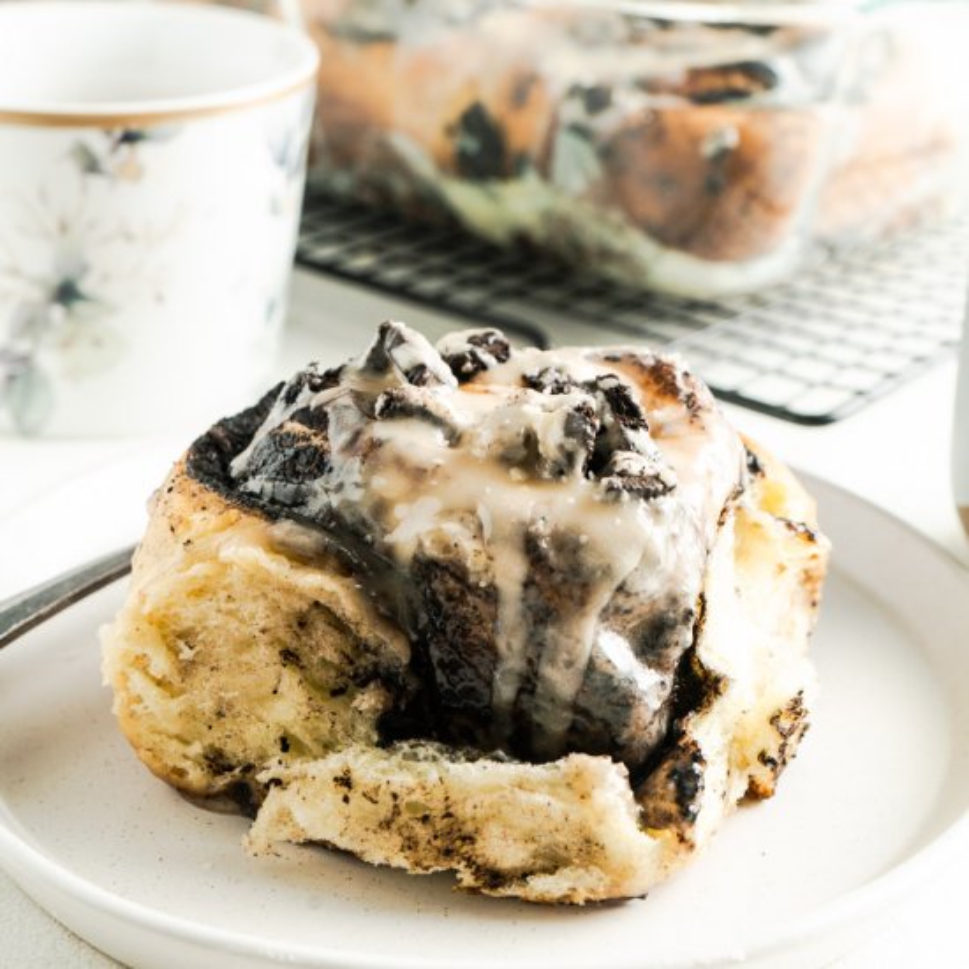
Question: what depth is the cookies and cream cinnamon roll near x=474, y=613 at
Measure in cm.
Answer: about 30.7cm

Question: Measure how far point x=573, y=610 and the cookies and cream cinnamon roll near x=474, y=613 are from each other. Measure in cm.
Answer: about 1.3cm

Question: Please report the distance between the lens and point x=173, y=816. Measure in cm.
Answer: about 31.8cm

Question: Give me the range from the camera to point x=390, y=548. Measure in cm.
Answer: about 30.9cm

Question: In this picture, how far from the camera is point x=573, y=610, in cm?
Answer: about 30.3cm

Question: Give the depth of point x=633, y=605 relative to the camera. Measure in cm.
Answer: about 30.5cm

